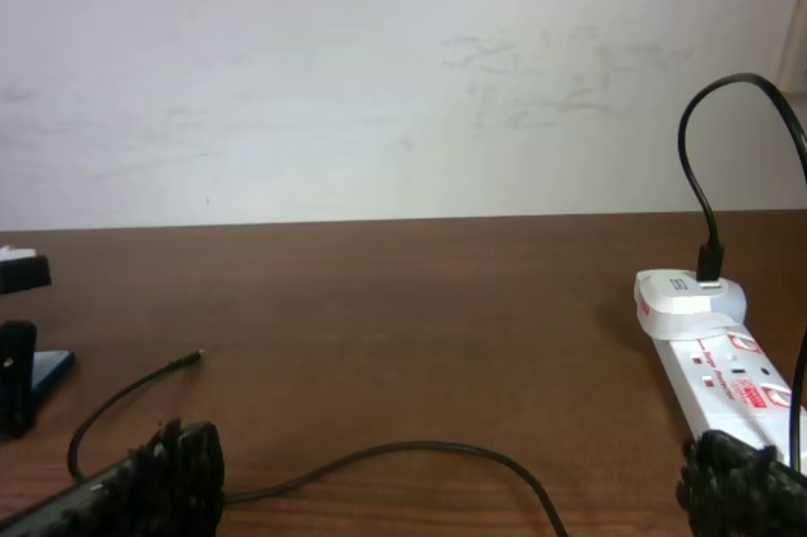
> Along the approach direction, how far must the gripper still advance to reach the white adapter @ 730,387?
18.0 cm
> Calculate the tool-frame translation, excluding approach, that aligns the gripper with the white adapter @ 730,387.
right: 16.9 cm and down: 12.5 cm
